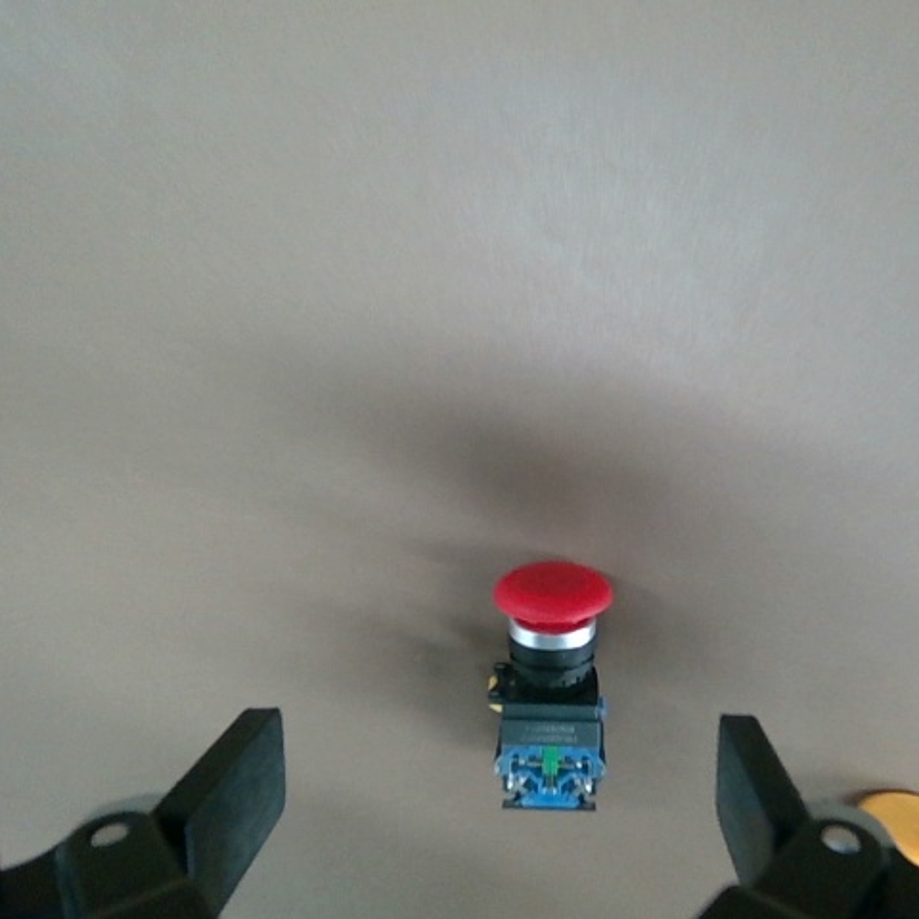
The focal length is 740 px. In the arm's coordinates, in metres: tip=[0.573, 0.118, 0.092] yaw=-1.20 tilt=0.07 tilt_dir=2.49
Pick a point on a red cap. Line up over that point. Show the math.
Red cap: pixel (554, 598)
Where the gripper would land: (531, 625)
Gap right in the picture ≈ 0.007 m
Gap up in the picture ≈ 0.008 m
Picture right, in the arm's axes = (cos(yaw), sin(yaw)) = (cos(-1.20), sin(-1.20)) = (0.362, -0.932)
Picture up, in the arm's axes = (-sin(yaw), cos(yaw)) = (0.932, 0.362)
Move = gap right × picture right + gap up × picture up = 0.007 × (0.362, -0.932) + 0.008 × (0.932, 0.362) = (0.010, -0.004) m
Target = tip + move = (0.573, 0.118) + (0.010, -0.004) = (0.583, 0.114) m
Distance to move = √(0.010² + (-0.004)²) = 0.011 m
Already lined up (within 0.02 m)? 0.011 < 0.02, so yes
